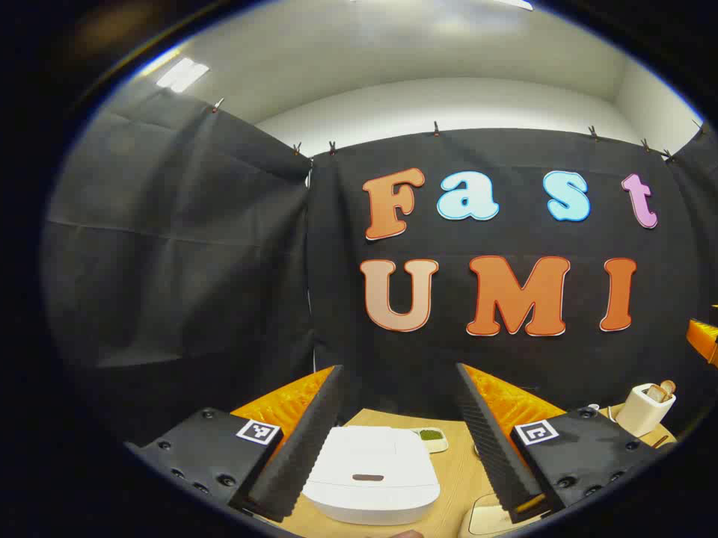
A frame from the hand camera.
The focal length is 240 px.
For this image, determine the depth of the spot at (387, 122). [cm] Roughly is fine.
Looks like 120 centimeters.
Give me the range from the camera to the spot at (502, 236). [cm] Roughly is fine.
About 70 centimeters.
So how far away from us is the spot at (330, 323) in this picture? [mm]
The spot at (330, 323) sits about 1063 millimeters away.
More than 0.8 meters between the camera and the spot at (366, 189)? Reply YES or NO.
YES
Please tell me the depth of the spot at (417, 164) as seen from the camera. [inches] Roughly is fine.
Roughly 36 inches from the viewpoint.
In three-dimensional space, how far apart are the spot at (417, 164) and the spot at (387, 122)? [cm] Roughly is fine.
Straight line: 59 centimeters.
